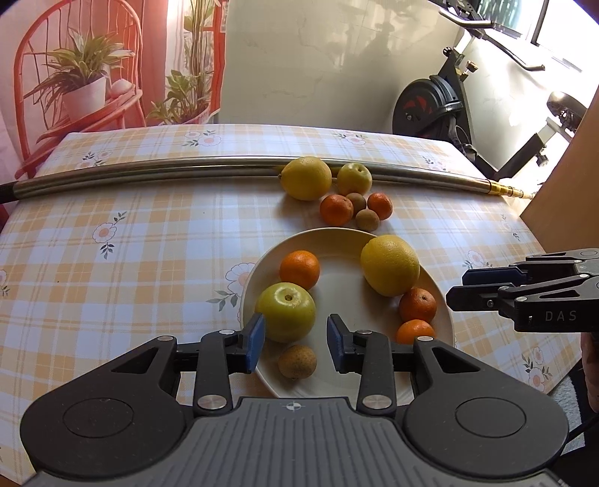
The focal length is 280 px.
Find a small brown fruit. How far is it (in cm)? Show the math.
Position in the image: (297, 362)
Edges: (278, 369), (316, 356)
Span in the image = √((316 - 278)² + (369 - 356)²) = 40 px
Physical span ≈ 3.0 cm
Distance from the camera = focal length × physical span / span in the image = 280 × 3.0 / 40 = 21.0 cm
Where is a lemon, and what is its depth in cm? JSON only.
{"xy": [306, 178], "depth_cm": 31.6}
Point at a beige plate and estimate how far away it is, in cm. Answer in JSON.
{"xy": [344, 284], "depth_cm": 27.3}
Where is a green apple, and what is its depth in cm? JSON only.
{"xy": [287, 311], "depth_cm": 20.0}
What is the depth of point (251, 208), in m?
0.328
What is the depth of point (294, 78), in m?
1.230
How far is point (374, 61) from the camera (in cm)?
121.6
